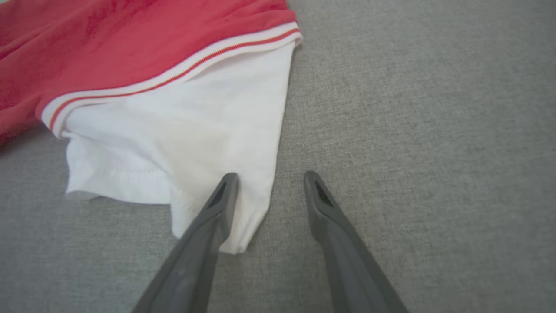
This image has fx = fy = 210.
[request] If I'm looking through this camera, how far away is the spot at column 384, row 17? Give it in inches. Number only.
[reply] 5
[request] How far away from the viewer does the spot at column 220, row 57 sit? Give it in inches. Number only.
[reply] 5
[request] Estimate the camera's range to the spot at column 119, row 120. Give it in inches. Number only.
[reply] 4
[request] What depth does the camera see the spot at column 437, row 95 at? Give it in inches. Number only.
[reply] 4
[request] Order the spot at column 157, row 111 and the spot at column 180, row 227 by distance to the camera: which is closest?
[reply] spot at column 180, row 227
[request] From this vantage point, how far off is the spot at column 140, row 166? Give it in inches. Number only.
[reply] 4
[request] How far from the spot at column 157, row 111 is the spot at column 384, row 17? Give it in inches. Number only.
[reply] 6
